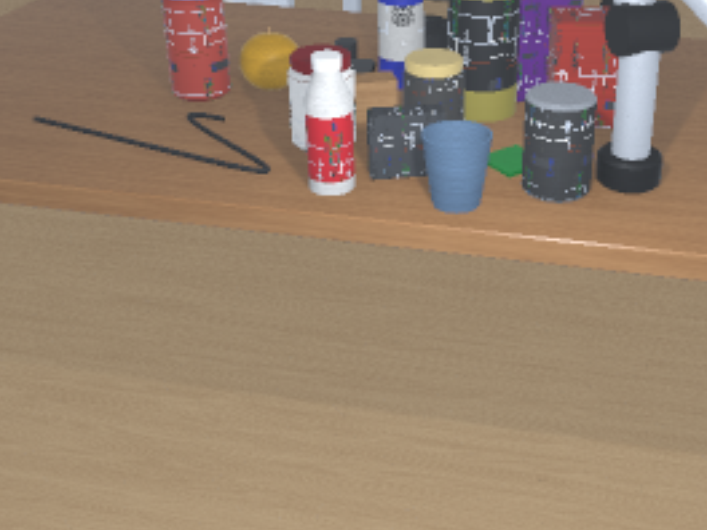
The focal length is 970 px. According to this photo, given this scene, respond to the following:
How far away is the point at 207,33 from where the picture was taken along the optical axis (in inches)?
47.70

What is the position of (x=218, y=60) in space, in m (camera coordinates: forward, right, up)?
(1.237, -0.168, 0.261)

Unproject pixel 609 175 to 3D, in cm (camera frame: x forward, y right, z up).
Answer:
(99.9, 27.1, 9.5)

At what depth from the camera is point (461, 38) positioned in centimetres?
113.2

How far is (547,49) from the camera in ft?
3.942

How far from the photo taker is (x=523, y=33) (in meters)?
1.180

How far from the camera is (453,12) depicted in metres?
1.127

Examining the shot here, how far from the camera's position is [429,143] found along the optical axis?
0.944 metres

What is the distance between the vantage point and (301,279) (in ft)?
6.707

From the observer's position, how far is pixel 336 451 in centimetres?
160.7

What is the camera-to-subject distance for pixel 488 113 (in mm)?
1171
